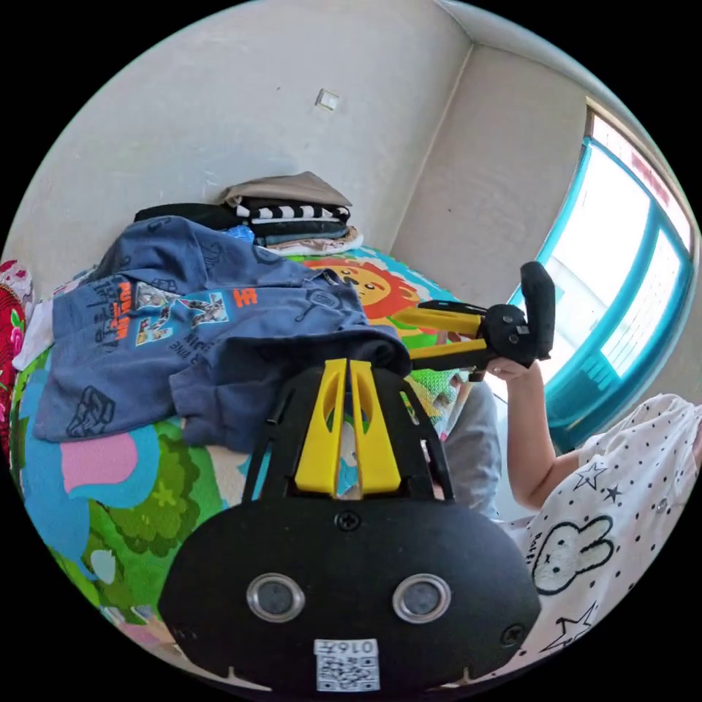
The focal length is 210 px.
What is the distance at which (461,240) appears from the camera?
154.5cm

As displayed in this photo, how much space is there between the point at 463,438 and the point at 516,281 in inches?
63.48

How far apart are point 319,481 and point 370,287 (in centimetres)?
71.2

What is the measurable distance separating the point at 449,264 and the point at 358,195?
3.353ft

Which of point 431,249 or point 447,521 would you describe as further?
point 431,249

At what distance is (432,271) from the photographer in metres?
1.851

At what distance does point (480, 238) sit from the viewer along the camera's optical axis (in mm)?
1413

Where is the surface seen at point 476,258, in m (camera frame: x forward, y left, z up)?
(1.515, -1.075, 0.885)

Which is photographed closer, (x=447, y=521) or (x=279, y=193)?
(x=447, y=521)

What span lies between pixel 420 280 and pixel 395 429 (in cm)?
95.6

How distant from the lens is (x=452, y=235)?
62.04 inches

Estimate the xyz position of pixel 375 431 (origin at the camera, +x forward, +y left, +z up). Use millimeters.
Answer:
(78, -8, -29)

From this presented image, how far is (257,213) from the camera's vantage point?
0.568 meters

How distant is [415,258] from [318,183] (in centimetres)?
139.9

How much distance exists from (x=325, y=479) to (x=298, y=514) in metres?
0.017

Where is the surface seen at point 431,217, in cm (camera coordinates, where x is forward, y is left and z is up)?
(161.9, -73.2, 134.4)

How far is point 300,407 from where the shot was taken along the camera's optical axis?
87mm

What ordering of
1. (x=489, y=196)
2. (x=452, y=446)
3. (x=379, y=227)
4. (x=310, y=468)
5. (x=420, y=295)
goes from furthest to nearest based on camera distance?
(x=379, y=227) → (x=489, y=196) → (x=420, y=295) → (x=452, y=446) → (x=310, y=468)

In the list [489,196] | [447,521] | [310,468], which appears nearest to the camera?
[447,521]

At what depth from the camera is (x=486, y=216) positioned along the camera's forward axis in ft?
4.234

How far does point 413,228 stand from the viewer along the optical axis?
1783 millimetres

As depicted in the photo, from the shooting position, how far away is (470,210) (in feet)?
4.455

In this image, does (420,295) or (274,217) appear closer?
(274,217)
